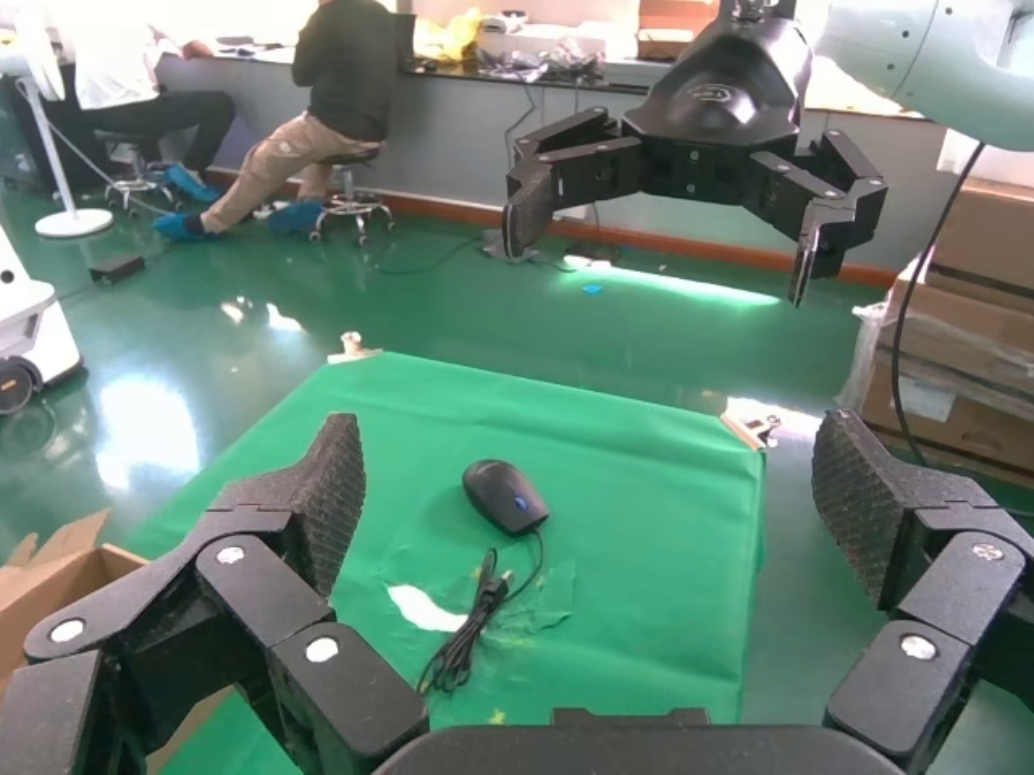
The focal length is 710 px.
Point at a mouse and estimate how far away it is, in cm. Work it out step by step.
Position in the image: (504, 493)
Edges: (475, 462), (532, 530)
Size in pixels = √((532 − 475)² + (530 − 462)²) = 89 px
Real size ≈ 9.4 cm
Distance from the camera = focal length × real size ÷ size in pixels = 710 × 9.4 ÷ 89 = 75.0 cm
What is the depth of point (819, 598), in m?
1.565
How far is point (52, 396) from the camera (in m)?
2.205
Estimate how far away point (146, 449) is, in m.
2.012
